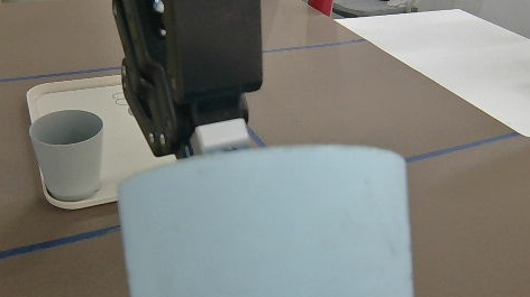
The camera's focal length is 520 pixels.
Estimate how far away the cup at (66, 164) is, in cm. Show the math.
True size ≈ 10.1 cm
Opposite edges: (66, 110), (66, 200)
Apparent size = 200 - 110 = 90 px
Depth = focal length × true size / apparent size = 520 × 10.1 / 90 = 58.4 cm
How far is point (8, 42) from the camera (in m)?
0.965
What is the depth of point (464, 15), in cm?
167.5
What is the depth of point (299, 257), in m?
0.126
